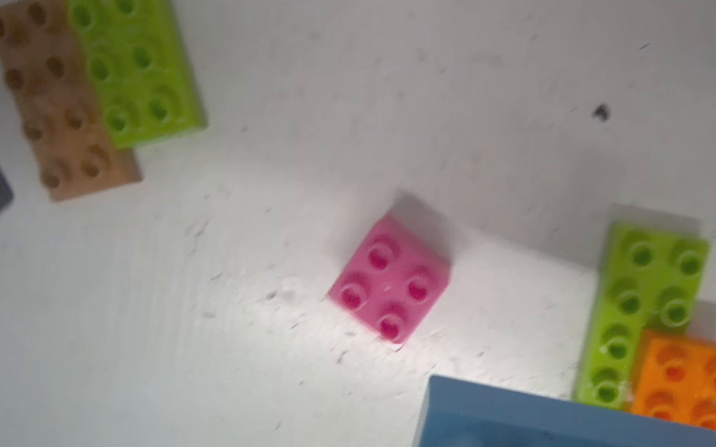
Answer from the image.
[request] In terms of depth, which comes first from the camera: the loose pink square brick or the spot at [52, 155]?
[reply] The loose pink square brick.
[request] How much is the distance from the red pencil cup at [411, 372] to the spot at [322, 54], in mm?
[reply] Can't see any red pencil cup.
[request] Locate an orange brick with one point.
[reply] [688, 382]
